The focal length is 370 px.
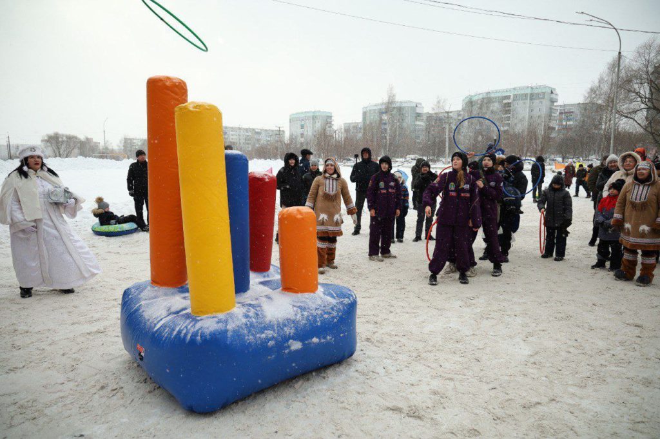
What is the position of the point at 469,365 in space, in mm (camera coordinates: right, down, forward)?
(1199, 1257, 3195)

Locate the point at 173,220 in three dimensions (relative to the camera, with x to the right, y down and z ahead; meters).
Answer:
(-1.28, 0.01, 3.03)

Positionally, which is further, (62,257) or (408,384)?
(62,257)

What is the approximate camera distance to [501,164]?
727cm

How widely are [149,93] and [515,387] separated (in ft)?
12.0

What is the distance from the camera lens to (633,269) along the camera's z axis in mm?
5559

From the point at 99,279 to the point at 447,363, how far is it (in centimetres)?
515

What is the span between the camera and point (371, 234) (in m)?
7.02

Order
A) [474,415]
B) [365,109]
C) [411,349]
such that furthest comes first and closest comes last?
1. [365,109]
2. [411,349]
3. [474,415]

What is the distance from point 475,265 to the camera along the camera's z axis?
21.0 feet

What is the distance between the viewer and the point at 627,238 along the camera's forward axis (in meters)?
5.45

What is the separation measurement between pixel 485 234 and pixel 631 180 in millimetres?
2135

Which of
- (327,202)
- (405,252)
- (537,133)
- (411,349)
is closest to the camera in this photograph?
(411,349)

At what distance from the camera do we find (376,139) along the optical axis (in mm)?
52406

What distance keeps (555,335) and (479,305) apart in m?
0.98

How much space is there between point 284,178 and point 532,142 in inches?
1494

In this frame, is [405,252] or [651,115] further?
[651,115]

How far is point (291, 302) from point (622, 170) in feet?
20.0

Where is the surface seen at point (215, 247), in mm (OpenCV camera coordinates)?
(-803, 199, 2609)

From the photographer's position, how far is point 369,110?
7894 centimetres

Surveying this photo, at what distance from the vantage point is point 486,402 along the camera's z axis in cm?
268

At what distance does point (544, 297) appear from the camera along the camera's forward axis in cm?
494

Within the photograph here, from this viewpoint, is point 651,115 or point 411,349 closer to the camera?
point 411,349
